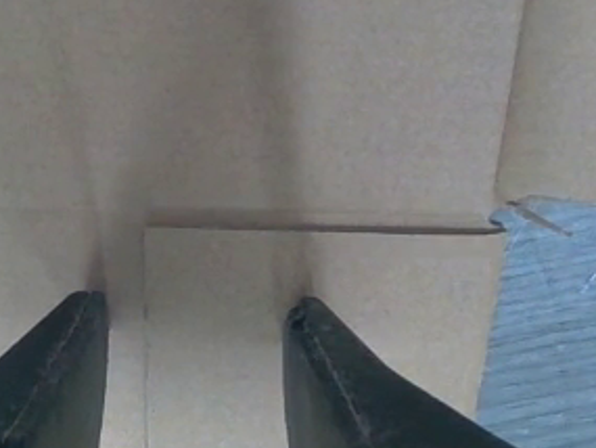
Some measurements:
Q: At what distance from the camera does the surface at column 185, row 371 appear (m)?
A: 0.159 metres
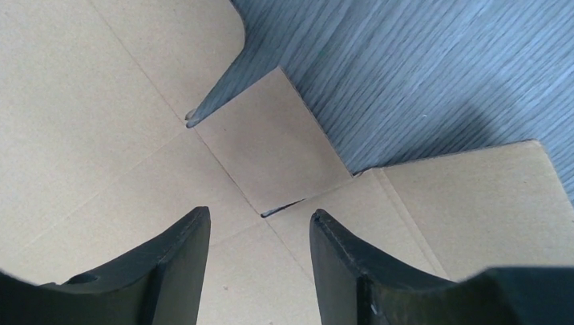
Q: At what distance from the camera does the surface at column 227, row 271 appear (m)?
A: 0.200 metres
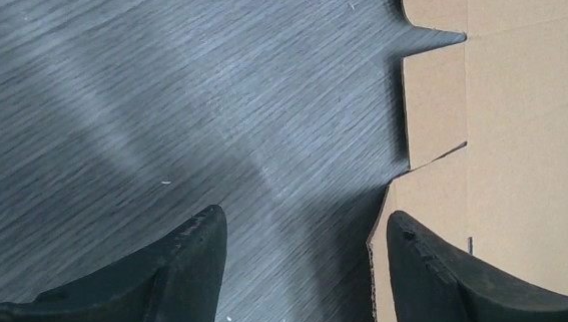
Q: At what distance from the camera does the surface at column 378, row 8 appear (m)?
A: 0.188 metres
